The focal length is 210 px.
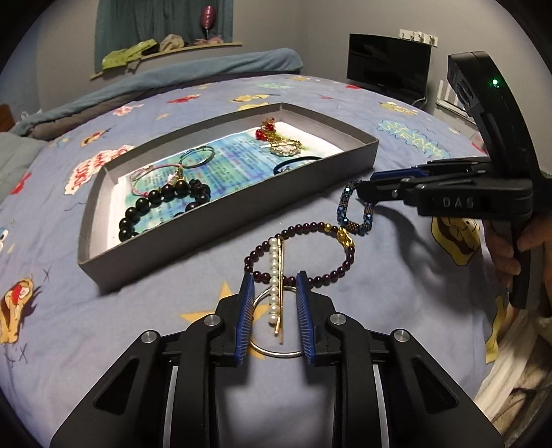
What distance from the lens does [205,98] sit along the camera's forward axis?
571 millimetres

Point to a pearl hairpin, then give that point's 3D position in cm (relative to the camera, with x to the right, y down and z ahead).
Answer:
[274, 272], at (-0.1, 2.7, 12.8)

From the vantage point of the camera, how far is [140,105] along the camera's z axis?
2.088ft

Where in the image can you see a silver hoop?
(276, 354)

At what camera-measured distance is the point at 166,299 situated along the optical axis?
0.117m

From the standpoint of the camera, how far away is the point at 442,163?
0.146m

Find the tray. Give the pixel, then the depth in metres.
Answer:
[224,220], 0.145 metres

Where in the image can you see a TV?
(390, 72)

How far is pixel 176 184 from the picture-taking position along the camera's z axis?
0.188 m

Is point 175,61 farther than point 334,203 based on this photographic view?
Yes

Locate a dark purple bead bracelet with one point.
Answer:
(312,227)

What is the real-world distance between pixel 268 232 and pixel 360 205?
0.083 meters

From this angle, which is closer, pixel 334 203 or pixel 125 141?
pixel 334 203

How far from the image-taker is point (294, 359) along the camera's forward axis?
100mm

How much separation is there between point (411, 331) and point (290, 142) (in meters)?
0.250

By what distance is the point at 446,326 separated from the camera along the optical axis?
4.00 inches

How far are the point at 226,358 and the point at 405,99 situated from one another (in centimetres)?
165.6

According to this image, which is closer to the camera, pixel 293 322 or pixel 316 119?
pixel 293 322

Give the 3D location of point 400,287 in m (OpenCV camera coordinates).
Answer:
(0.084, 0.040, 0.122)

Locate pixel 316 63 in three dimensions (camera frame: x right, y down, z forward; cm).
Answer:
(42.1, -168.9, 167.7)

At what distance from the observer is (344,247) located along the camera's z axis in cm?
14.4

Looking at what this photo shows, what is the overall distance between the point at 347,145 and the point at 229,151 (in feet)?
0.487
